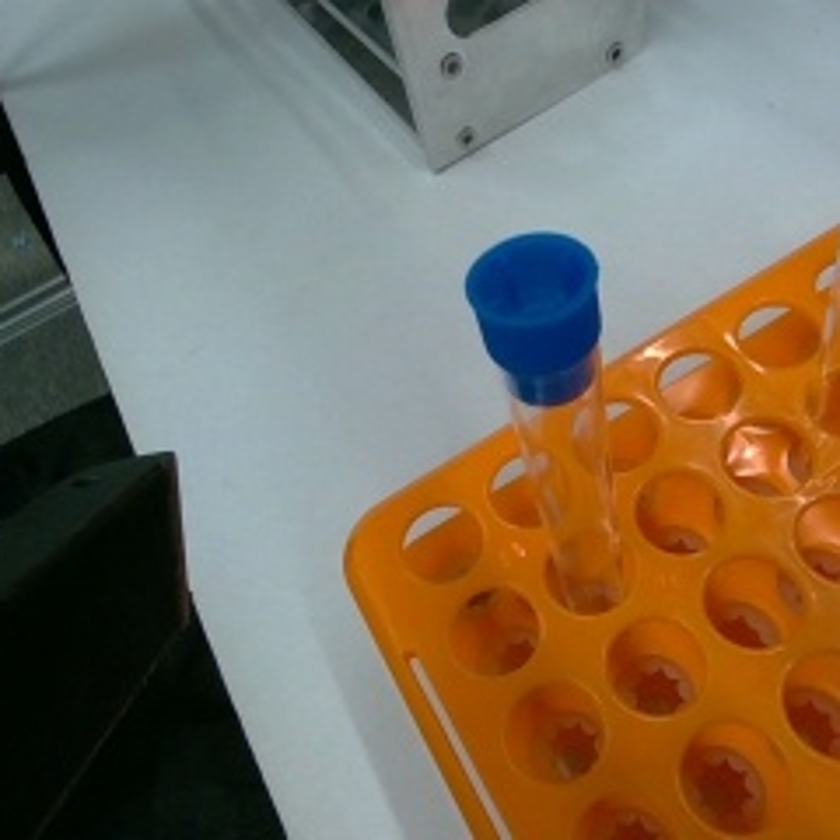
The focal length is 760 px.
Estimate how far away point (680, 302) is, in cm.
24.1
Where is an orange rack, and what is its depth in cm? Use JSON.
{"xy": [740, 708], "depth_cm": 13.6}
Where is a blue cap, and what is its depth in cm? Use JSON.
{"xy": [533, 278], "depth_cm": 9.4}
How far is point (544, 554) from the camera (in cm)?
15.7
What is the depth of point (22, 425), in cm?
116.7
